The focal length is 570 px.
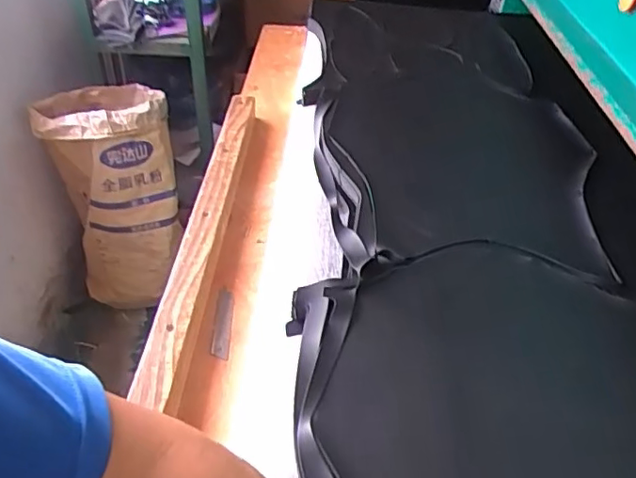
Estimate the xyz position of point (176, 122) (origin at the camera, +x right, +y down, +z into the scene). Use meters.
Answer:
(-0.477, -0.391, 1.919)

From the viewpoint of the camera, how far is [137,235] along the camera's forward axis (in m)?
1.740

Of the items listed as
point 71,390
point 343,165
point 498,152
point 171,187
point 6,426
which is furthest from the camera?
point 171,187

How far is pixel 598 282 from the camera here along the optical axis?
0.637 metres

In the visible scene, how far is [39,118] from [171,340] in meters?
1.177

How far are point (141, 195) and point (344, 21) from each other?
2.646 feet

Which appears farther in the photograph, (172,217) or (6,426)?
(172,217)

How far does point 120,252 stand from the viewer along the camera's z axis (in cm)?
175.4

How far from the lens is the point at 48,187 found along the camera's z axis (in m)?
1.780

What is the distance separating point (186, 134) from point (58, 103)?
1.367 feet

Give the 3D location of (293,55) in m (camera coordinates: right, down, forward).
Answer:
(-0.053, -0.391, 1.210)

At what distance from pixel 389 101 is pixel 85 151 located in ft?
3.121

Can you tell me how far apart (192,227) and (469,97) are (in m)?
0.552

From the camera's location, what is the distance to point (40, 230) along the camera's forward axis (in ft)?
6.015

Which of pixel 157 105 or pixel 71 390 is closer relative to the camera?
pixel 71 390

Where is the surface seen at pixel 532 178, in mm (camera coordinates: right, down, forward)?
(306, -87, 815)

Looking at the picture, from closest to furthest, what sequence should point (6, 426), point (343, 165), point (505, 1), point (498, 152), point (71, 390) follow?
point (6, 426)
point (71, 390)
point (343, 165)
point (498, 152)
point (505, 1)

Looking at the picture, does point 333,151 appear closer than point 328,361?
No

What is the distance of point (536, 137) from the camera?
88.9cm

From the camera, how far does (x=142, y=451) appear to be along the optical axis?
28.7 centimetres

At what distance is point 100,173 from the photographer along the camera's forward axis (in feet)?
5.237

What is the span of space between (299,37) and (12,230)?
3.772ft

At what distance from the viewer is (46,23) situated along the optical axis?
5.138 feet
